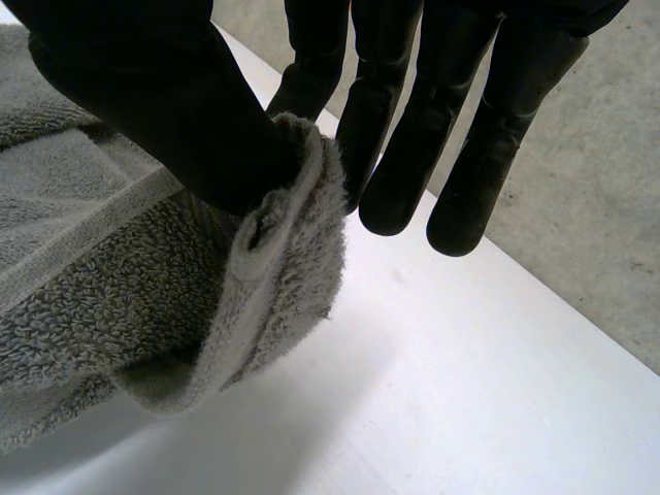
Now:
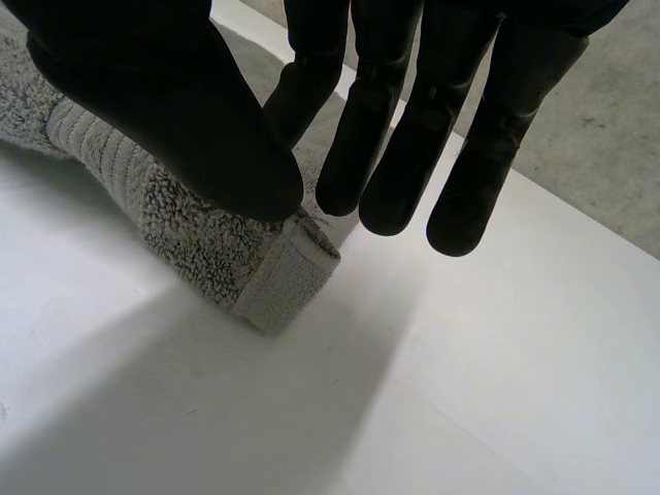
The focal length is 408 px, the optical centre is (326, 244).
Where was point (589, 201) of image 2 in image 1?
[633, 340]
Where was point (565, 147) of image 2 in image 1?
[612, 285]
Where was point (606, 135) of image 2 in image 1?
[654, 281]
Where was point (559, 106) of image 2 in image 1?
[608, 247]
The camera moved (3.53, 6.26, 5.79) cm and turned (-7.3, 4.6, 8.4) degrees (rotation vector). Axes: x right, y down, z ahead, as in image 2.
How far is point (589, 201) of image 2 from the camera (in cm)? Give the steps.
Match in image 1: (633, 340)
Lens distortion: small
With the camera's turn undone = (633, 340) rotated by (7.3, -4.6, -8.4) degrees = (587, 243)
Parallax in y = 243 − 201 = 42 px
Pixels from centre = 243 − 244 = -1 px
Depth = (focal length × move down − pixels from centre × move ahead) ÷ parallax = (408 × 6.26 − (-1) × 5.79) ÷ 42 = (2554.08 − (-5.79)) ÷ 42 = 2559.87 ÷ 42 = 60.9 cm
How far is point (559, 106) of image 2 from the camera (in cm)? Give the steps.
Match in image 1: (608, 247)
Lens distortion: small
With the camera's turn undone = (608, 247) rotated by (7.3, -4.6, -8.4) degrees = (559, 159)
Parallax in y = 159 − 106 = 53 px
Pixels from centre = 159 − 244 = -85 px
Depth = (focal length × move down − pixels from centre × move ahead) ÷ parallax = (408 × 6.26 − (-85) × 5.79) ÷ 53 = (2554.08 − (-492.15)) ÷ 53 = 3046.23 ÷ 53 = 57.5 cm
